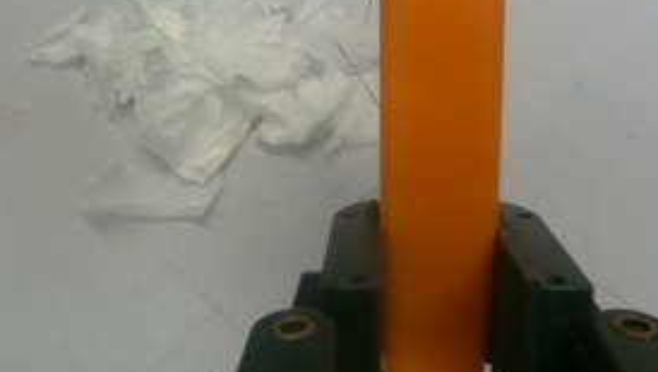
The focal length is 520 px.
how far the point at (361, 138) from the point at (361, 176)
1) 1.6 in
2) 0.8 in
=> 2
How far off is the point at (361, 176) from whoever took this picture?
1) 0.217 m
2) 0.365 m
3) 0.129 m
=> 1
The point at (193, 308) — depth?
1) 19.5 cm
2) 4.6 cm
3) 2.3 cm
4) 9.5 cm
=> 1
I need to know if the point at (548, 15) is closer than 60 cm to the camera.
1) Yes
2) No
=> 1
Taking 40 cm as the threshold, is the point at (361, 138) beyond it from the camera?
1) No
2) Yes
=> 1
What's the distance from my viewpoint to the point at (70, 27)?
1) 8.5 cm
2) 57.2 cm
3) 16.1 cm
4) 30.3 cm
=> 4
